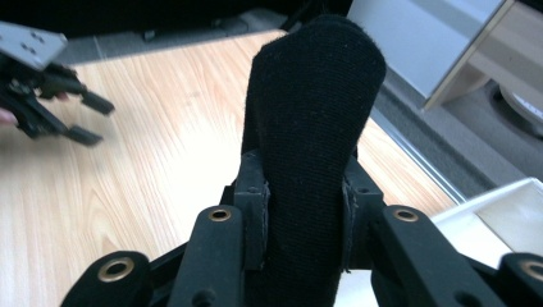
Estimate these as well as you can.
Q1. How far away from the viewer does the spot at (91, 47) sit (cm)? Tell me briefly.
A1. Roughly 130.7 centimetres.

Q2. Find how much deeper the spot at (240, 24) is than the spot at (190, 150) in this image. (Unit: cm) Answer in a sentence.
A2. It's 120.9 centimetres deeper.

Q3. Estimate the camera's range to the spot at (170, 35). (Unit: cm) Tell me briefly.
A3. 146.4 centimetres, roughly.

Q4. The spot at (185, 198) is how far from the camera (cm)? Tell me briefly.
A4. Depth: 37.4 centimetres.

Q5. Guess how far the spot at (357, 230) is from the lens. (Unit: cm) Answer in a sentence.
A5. The camera is 7.8 centimetres from the spot at (357, 230).

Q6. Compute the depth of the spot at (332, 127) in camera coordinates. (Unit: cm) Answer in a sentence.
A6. The camera is 7.9 centimetres from the spot at (332, 127).

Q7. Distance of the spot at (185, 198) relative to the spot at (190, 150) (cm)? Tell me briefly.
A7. Best guess: 8.3 centimetres.

